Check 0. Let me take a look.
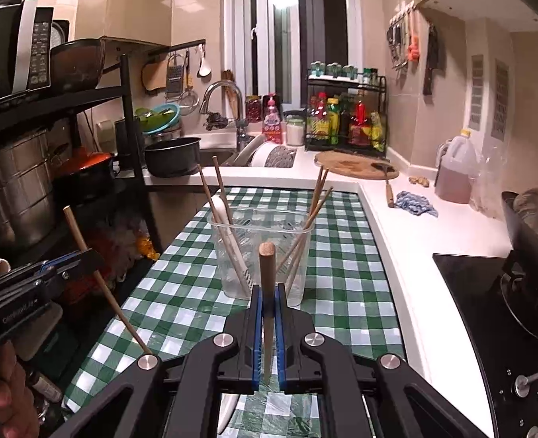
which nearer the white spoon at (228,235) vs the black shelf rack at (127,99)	the white spoon
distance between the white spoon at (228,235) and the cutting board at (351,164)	0.700 m
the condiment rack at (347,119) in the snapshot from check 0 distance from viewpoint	1.115 m
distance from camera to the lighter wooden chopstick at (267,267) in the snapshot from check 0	0.101 m
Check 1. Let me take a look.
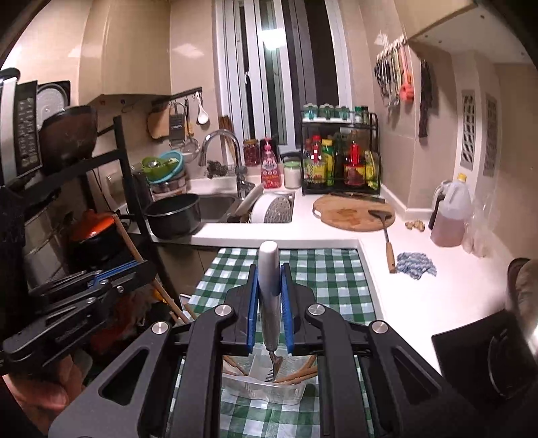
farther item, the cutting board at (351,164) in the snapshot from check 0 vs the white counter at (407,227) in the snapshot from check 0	the cutting board
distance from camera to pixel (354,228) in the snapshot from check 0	0.613 m
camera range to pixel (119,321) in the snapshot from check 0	0.348 m
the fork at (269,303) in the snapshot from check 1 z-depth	0.111 m
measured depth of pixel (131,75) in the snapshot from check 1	0.661 m
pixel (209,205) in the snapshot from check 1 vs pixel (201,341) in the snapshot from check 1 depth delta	0.983 m
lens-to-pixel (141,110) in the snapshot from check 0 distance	1.159 m
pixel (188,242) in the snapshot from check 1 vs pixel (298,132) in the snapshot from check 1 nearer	pixel (188,242) in the snapshot from check 1
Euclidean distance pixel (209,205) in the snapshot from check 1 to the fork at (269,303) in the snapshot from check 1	0.991 m
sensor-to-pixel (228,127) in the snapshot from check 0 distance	1.187 m
